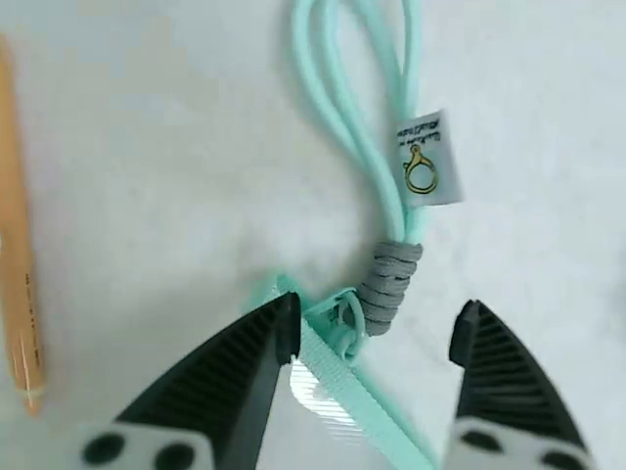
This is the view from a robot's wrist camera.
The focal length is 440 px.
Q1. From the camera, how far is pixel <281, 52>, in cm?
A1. 15.7cm

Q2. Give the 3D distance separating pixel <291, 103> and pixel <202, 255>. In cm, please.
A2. 6.8cm

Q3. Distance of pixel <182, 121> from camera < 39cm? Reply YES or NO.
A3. YES

